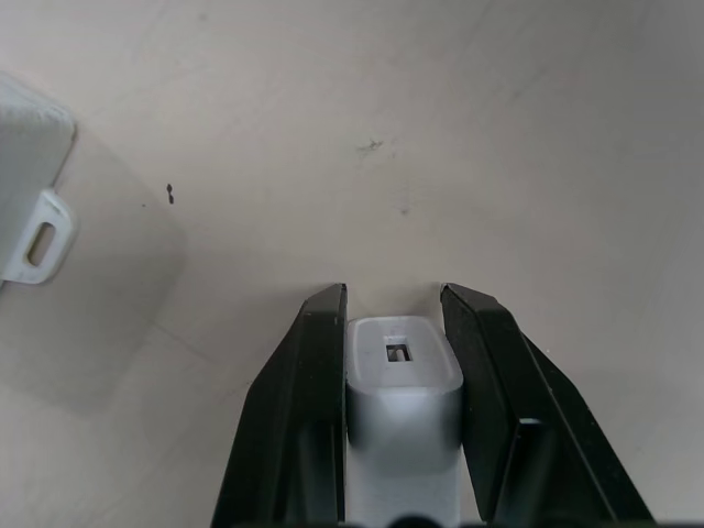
Q: I need to know: is pixel (292, 40) nearer the camera than pixel (29, 463) is?
A: Yep.
Q: How far apart, point to point, are pixel (171, 383) and pixel (494, 319)? Answer in cm. Reply in plain English.
A: roughly 8.4 cm
Q: Length of the straight line joining pixel (29, 463) and pixel (154, 84)? Answer in cm. Reply in plain English.
A: I'd say 10.8 cm.
Q: How far back from the lens is pixel (308, 366)? Answer in cm. Reply in plain English.
A: 6.8 cm, roughly.
